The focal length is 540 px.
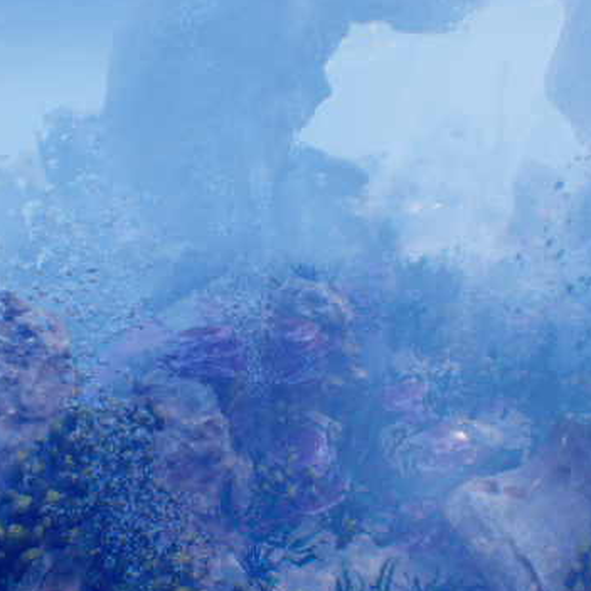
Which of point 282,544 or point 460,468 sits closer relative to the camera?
point 282,544

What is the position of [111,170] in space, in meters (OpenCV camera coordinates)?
(-8.25, -5.50, 23.76)

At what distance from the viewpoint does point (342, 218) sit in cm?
2311

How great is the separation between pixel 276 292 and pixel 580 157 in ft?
156

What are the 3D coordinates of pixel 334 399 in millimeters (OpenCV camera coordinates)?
(716, 2046, 10426)

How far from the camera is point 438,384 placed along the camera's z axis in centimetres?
1156

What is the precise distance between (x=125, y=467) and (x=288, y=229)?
1690 cm

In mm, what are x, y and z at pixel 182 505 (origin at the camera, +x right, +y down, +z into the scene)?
(-1614, 2993, 7416)

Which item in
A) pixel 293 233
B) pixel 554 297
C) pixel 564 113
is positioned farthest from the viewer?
pixel 564 113

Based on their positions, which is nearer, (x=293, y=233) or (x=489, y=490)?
(x=489, y=490)

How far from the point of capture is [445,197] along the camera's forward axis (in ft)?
112

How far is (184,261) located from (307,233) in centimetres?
601

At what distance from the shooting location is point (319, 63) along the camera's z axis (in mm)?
21192

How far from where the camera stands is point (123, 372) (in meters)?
13.1

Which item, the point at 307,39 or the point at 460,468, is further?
the point at 307,39

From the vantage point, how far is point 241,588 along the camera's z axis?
6739 millimetres

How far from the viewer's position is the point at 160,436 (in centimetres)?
732

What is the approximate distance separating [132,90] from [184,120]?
2.36 metres

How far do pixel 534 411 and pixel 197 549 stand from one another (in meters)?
7.23

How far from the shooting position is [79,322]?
17.8m

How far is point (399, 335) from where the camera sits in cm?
1267

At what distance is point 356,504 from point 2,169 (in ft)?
83.4

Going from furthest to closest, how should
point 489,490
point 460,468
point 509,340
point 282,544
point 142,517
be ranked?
point 509,340 > point 460,468 > point 489,490 > point 282,544 > point 142,517
